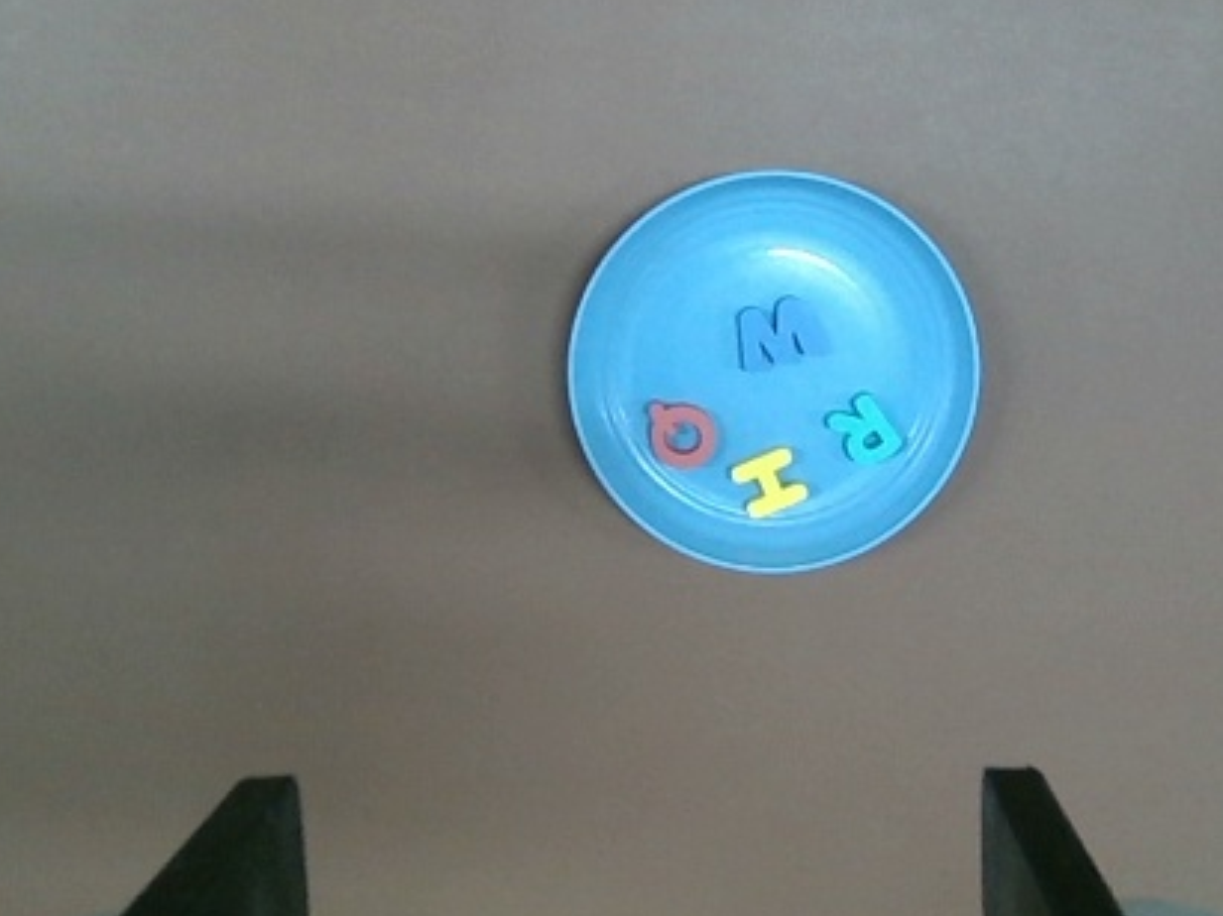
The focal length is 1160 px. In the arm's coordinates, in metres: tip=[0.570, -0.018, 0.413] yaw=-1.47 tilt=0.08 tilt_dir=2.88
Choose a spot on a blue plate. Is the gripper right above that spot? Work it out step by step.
Blue plate: at (772, 373)
Where the gripper would land: (712, 333)
Error right in the picture ≈ 0.029 m
Error up in the picture ≈ -0.021 m
Picture right, in the arm's axes = (cos(yaw), sin(yaw)) = (cos(-1.47), sin(-1.47)) = (0.101, -0.995)
Picture up, in the arm's axes = (-sin(yaw), cos(yaw)) = (0.995, 0.101)
Move = error right × picture right + error up × picture up = 0.029 × (0.101, -0.995) + (-0.021) × (0.995, 0.101) = (-0.018, -0.031) m
Goal = tip + move = (0.570, -0.018) + (-0.018, -0.031) = (0.552, -0.049) m
Distance to move = √((-0.018)² + (-0.031)²) = 0.036 m
Lined up (within 0.02 m)? 0.036 ≥ 0.02, so no
